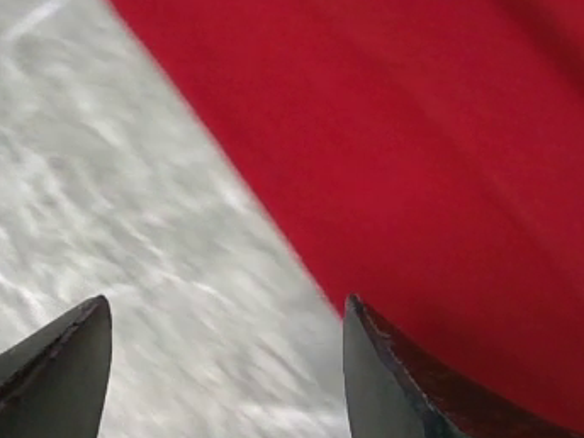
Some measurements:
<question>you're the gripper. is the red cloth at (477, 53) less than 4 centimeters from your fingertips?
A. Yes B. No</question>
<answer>B. No</answer>
